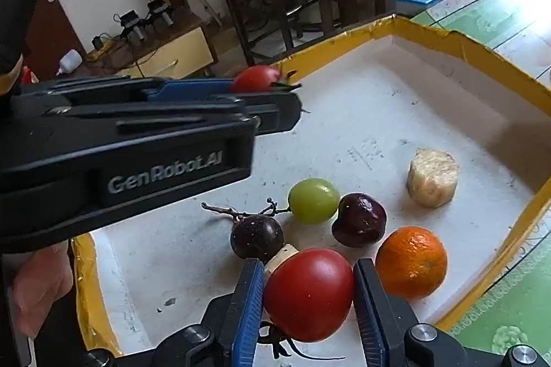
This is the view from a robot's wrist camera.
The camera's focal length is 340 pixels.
- Looking from the camera, where would a wedge on the orange at pixel (410, 260) stop it from drifting sideways into the green grape at pixel (313, 201), right or left?
- left
- A tight bounding box around the green grape at pixel (313, 201) must grow to also include the orange at pixel (410, 260). Which side edge has to be pushed outward, the right or left one?
- right
